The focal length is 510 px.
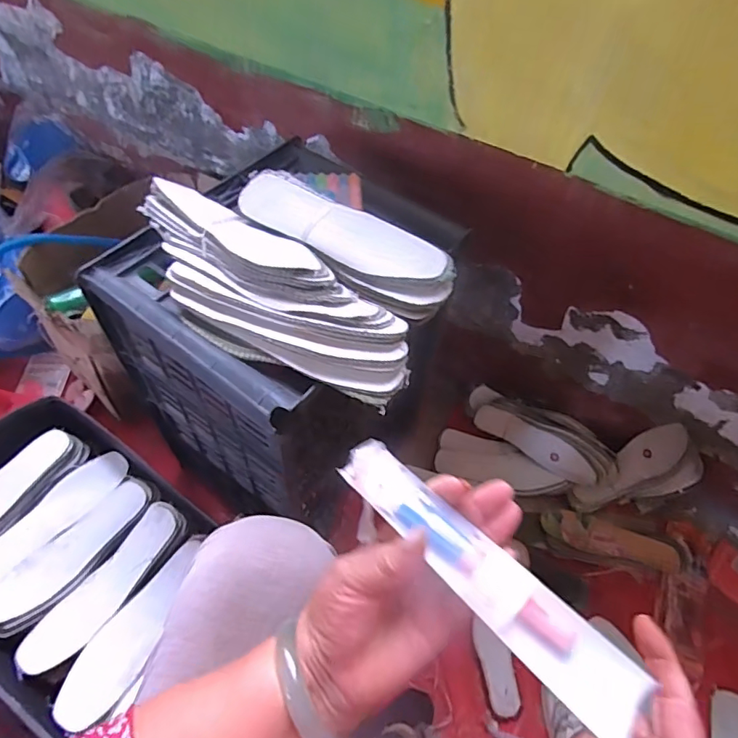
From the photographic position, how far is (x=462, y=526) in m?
0.300

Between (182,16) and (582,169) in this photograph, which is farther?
(182,16)

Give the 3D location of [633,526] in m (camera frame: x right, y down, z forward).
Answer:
(0.463, 0.275, 0.894)

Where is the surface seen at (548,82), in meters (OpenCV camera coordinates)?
(0.199, -0.316, 0.562)

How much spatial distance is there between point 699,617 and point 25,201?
1341 mm

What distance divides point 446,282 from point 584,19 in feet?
0.982

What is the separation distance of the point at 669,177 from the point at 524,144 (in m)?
0.167

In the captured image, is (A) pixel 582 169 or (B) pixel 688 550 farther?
(B) pixel 688 550

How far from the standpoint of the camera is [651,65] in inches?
20.06

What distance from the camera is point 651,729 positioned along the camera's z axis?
11.13 inches

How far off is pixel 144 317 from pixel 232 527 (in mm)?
222

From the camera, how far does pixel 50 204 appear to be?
0.960 metres

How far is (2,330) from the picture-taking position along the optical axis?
2.909ft

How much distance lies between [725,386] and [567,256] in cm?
29.7

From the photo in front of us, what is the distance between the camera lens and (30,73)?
3.362 feet

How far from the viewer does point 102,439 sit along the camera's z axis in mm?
778

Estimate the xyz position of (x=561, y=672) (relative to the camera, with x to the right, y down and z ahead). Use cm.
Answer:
(9.8, 15.5, 26.0)

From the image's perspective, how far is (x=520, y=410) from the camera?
928 mm

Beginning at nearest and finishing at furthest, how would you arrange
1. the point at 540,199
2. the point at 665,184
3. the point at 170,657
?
1. the point at 170,657
2. the point at 665,184
3. the point at 540,199

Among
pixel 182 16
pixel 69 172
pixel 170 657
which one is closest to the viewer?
pixel 170 657

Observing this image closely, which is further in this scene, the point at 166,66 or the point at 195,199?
the point at 166,66

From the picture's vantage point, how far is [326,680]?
11.24 inches

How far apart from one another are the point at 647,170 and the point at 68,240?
2.781 ft
